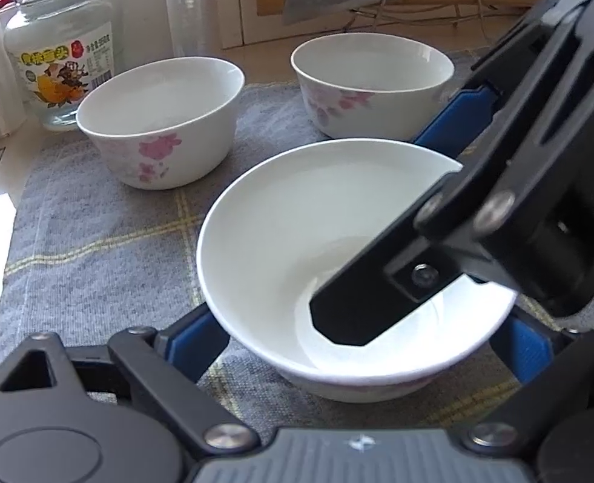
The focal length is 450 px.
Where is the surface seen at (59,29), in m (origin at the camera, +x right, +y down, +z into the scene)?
(-0.196, -0.160, 0.293)

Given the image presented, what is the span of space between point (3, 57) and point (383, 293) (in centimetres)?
41.3

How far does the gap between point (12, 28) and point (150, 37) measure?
0.162 metres

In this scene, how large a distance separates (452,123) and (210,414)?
0.146m

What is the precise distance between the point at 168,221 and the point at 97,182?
0.256 ft

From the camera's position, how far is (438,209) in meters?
0.073

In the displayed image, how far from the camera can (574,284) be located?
0.050 meters

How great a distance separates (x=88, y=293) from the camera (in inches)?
8.43

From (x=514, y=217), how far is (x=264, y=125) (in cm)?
27.8

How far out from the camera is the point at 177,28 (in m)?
0.358

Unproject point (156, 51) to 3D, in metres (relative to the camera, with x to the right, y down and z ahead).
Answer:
(-0.156, -0.197, 0.432)

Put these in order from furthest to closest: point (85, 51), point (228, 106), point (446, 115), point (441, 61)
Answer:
1. point (85, 51)
2. point (441, 61)
3. point (228, 106)
4. point (446, 115)

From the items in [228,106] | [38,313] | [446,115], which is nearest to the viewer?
[446,115]

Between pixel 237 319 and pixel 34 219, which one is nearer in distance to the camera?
pixel 237 319

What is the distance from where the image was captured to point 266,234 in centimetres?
17.5

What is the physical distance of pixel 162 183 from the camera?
25.2 cm

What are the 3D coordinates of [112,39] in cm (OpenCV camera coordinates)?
(-16.2, -16.5, 33.1)

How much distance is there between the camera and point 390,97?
23.6 centimetres

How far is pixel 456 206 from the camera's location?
71 mm

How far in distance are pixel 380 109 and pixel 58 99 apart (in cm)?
27.1

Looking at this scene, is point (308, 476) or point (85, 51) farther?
point (85, 51)

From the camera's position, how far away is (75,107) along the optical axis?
34.1 centimetres
